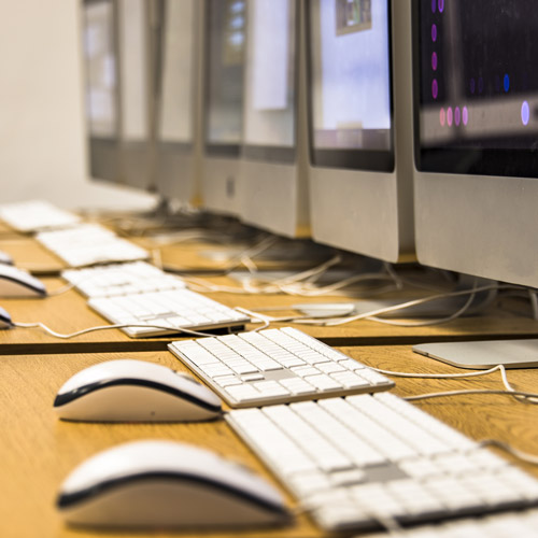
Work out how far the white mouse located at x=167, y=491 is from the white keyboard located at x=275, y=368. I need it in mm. About 247 mm
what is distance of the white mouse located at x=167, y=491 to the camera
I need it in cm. About 66.5 cm
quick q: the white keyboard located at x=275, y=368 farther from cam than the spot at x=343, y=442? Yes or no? Yes
